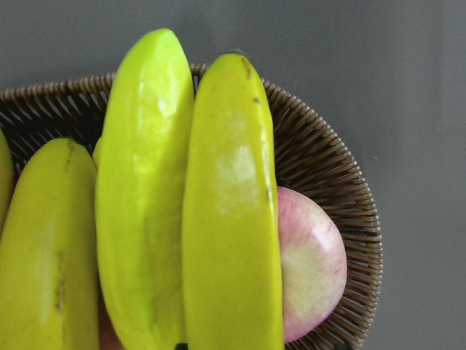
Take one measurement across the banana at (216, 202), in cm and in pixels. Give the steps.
Physical size ≈ 3.6 cm
Opposite edges: (183, 204), (277, 200)
Size in the image = √((277 - 183)² + (204 - 200)²) = 94 px
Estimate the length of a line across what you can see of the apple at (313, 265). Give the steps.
Physical size ≈ 6.3 cm
Opposite edges: (310, 199), (317, 325)
Size in the image = √((317 - 310)² + (325 - 199)²) = 126 px
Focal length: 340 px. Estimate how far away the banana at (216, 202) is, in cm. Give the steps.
Distance = focal length × physical size / size in the image = 340 × 3.6 / 94 = 13.0 cm
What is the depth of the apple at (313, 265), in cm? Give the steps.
Distance = focal length × physical size / size in the image = 340 × 6.3 / 126 = 17.0 cm
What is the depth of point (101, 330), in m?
0.154
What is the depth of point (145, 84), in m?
0.137
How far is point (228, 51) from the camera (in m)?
0.228
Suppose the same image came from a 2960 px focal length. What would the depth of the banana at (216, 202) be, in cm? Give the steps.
Distance = focal length × physical size / size in the image = 2960 × 3.6 / 94 = 113.4 cm
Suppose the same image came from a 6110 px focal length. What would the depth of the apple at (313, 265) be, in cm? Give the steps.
Distance = focal length × physical size / size in the image = 6110 × 6.3 / 126 = 305.5 cm
